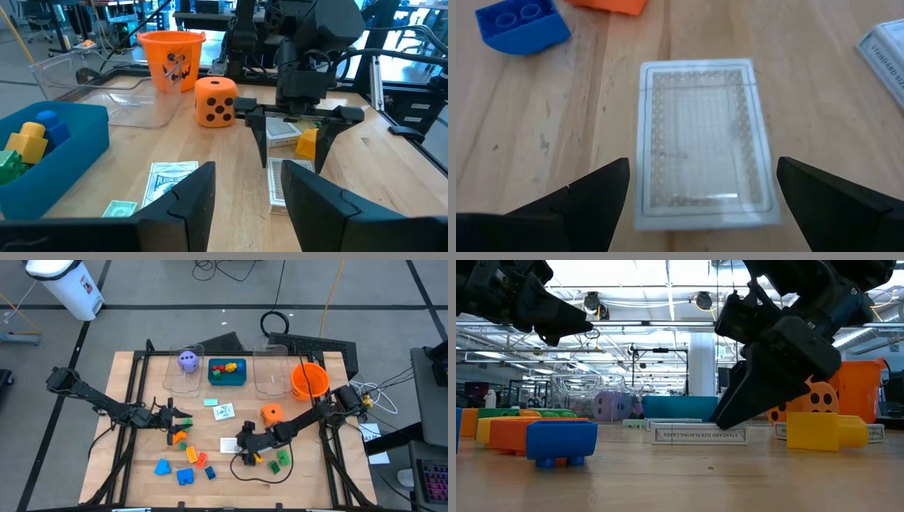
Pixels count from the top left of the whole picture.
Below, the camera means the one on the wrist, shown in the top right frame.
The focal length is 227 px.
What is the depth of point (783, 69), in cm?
15.2
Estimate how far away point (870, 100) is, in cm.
14.1
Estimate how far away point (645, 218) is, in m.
0.097
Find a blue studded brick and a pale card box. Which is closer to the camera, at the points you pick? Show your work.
Blue studded brick: pixel (522, 28), depth ≈ 14.1 cm
Pale card box: pixel (700, 143), depth ≈ 11.2 cm
Depths: 11.2 < 14.1
Answer: pale card box
